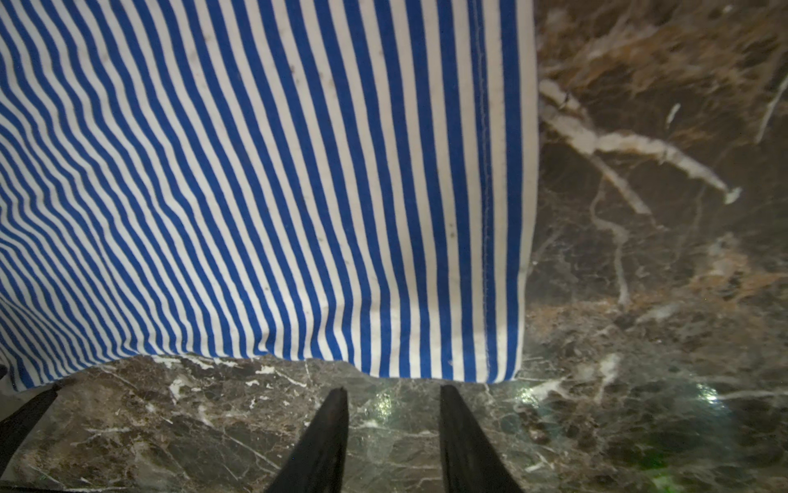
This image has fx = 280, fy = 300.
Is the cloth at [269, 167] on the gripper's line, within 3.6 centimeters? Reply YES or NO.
NO
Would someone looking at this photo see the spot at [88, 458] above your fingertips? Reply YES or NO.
NO
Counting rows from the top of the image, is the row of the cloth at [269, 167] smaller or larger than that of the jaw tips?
smaller
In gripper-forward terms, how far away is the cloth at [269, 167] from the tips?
5 centimeters
